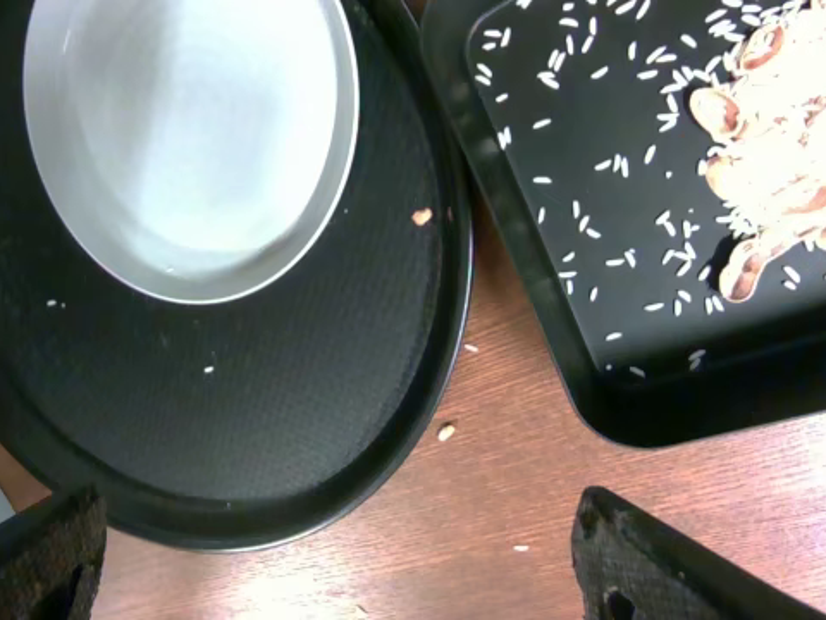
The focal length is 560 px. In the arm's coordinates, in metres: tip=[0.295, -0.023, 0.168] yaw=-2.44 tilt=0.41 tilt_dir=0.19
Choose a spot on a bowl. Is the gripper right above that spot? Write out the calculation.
Bowl: at (193, 93)
Where the gripper would land: (471, 310)
Error right in the picture ≈ -0.144 m
Error up in the picture ≈ 0.097 m
Picture right, in the arm's axes = (cos(yaw), sin(yaw)) = (cos(-2.44), sin(-2.44)) = (-0.764, -0.645)
Picture up, in the arm's axes = (-sin(yaw), cos(yaw)) = (0.645, -0.764)
Move = error right * picture right + error up * picture up = -0.144 * (-0.764, -0.645) + 0.097 * (0.645, -0.764) = (0.173, 0.019) m
Target = tip + move = (0.295, -0.023) + (0.173, 0.019) = (0.468, -0.004) m
Length of the move = sqrt(0.173^2 + 0.019^2) = 0.174 m
Lined up (within 0.02 m)? 0.174 >= 0.02, so no
